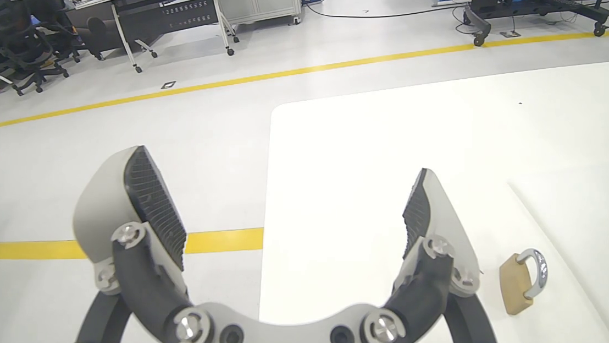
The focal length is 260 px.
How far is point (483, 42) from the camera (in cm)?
198.9
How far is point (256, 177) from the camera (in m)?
1.431
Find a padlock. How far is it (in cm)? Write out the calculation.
Location: (519, 292)
Opposite edges: (516, 254), (531, 304)
Size in pixels = sqrt((531 - 516)^2 + (304 - 254)^2) = 52 px
Real size ≈ 4.1 cm
Depth = focal length * real size / size in pixels = 260 * 4.1 / 52 = 20.5 cm
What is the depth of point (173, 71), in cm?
261.9
